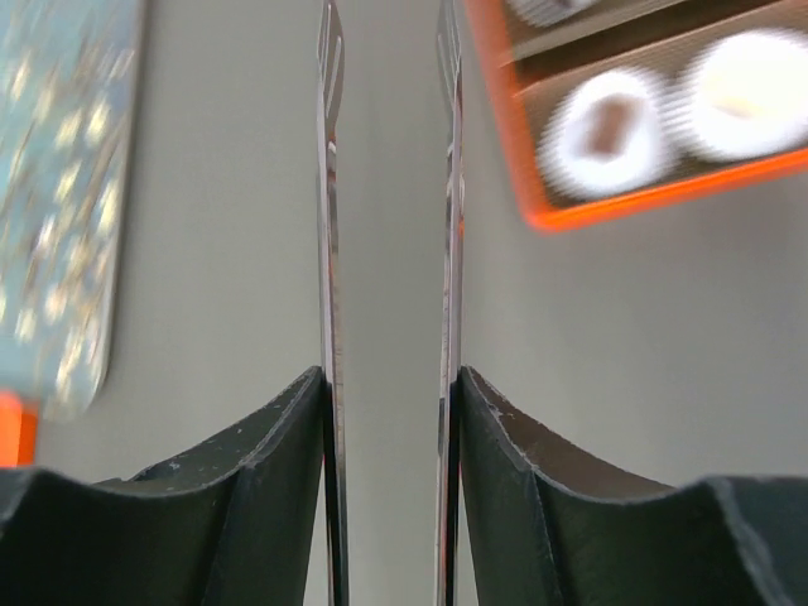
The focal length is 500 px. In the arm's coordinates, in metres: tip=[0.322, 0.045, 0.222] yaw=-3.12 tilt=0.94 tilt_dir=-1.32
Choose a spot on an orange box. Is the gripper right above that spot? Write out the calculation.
Orange box: at (514, 85)
Where the gripper would land: (482, 344)
Error right in the image ≈ 0.026 m
Error up in the image ≈ 0.158 m
Image right, in the arm's axes = (cos(yaw), sin(yaw)) = (cos(-3.12), sin(-3.12)) = (-1.000, -0.022)
Image up, in the arm's axes = (-sin(yaw), cos(yaw)) = (0.022, -1.000)
Move = error right × image right + error up × image up = 0.026 × (-1.000, -0.022) + 0.158 × (0.022, -1.000) = (-0.023, -0.159) m
Target = tip + move = (0.322, 0.045) + (-0.023, -0.159) = (0.299, -0.114) m
Length of the move = √((-0.023)² + (-0.159)²) = 0.161 m
Lined up (within 0.02 m)? 0.161 ≥ 0.02, so no
